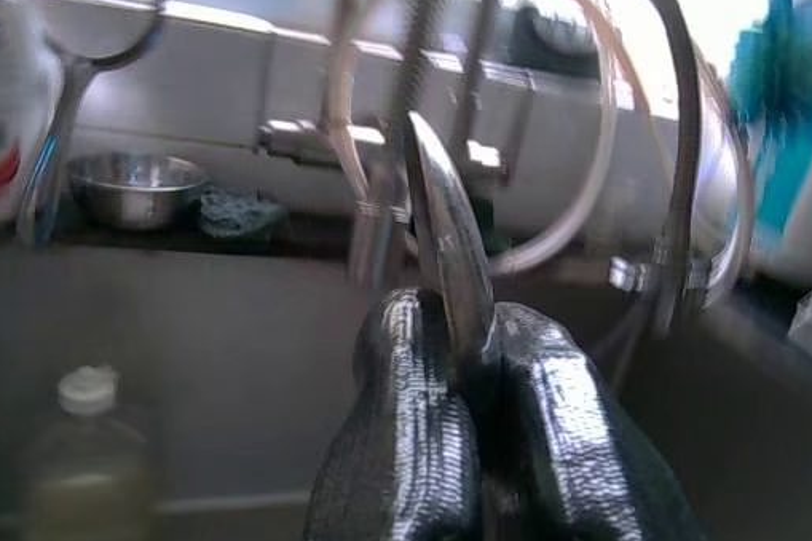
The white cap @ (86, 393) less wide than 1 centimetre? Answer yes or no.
No.
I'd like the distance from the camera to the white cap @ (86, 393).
Approx. 36.5 centimetres.
